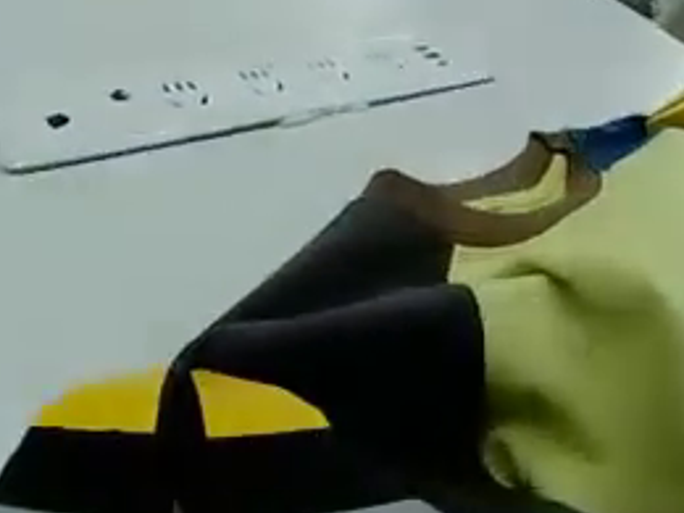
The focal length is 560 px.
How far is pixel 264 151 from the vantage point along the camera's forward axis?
0.233m

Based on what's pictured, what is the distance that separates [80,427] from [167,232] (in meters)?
0.109

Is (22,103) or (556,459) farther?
(22,103)

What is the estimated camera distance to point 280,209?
0.693ft

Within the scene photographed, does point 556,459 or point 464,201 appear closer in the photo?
point 556,459

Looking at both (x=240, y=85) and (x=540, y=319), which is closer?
(x=540, y=319)

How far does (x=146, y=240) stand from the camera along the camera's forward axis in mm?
183

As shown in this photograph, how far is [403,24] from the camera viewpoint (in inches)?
14.63

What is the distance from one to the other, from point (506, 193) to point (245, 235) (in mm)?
117

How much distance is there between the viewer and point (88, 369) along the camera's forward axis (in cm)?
14.4

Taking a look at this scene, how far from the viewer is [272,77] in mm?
278

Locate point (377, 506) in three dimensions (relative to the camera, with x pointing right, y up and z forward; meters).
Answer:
(0.008, -0.037, 0.077)

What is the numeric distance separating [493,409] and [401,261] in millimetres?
62

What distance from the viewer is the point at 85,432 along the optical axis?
0.087 m

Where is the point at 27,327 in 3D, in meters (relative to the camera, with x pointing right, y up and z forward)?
(-0.091, -0.025, 0.146)

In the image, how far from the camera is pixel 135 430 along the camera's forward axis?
0.295 feet

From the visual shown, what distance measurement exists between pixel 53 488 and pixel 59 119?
18.7 centimetres
